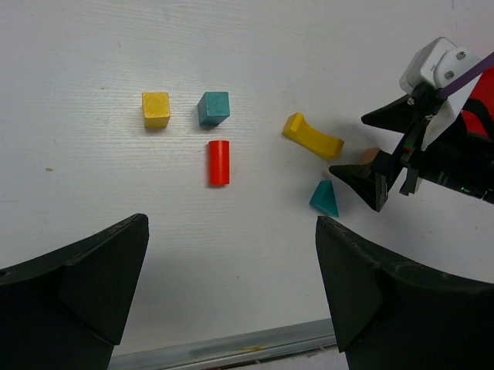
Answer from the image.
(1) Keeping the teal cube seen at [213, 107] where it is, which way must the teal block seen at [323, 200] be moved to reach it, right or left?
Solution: left
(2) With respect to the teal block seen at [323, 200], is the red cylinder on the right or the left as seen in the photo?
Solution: left
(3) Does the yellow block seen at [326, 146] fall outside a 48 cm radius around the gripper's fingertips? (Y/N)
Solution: N
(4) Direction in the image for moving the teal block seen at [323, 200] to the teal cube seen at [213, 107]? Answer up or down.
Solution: up
